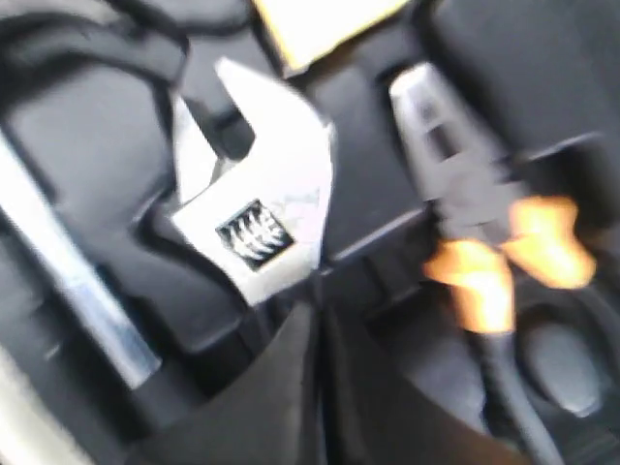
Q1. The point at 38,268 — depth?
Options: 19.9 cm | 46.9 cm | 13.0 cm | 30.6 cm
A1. 13.0 cm

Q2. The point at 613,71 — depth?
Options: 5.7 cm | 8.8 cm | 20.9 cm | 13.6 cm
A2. 13.6 cm

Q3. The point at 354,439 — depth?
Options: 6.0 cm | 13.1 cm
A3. 6.0 cm

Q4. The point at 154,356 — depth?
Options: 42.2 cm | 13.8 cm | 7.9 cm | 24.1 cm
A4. 13.8 cm

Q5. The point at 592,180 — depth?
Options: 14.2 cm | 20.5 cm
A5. 14.2 cm

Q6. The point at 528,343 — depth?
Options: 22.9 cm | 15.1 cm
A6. 15.1 cm

